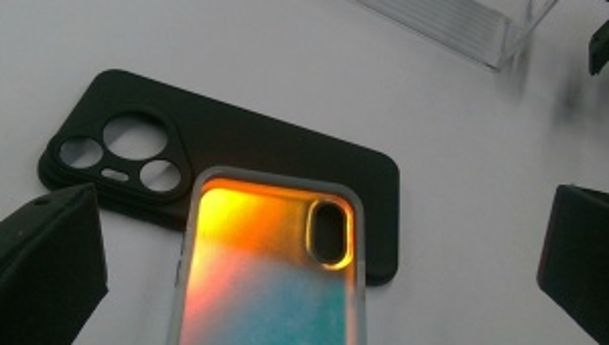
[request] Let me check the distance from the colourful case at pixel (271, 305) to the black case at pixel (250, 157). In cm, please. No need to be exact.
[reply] 7 centimetres
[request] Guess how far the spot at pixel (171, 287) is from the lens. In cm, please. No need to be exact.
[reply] 17 centimetres
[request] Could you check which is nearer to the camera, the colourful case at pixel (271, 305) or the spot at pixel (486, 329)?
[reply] the colourful case at pixel (271, 305)
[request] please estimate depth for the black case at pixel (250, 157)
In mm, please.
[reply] 214 millimetres
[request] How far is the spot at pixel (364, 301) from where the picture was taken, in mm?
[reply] 192 millimetres
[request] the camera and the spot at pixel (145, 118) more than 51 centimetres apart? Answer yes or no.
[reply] no
